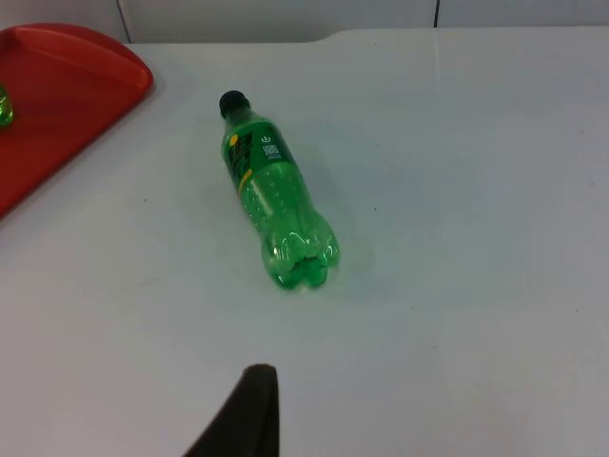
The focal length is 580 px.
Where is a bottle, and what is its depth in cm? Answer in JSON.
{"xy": [299, 240], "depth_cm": 45.0}
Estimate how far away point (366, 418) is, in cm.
39.9
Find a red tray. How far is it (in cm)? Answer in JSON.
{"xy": [70, 80], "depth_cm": 68.0}
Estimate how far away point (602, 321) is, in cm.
43.7
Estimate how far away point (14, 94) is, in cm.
66.9
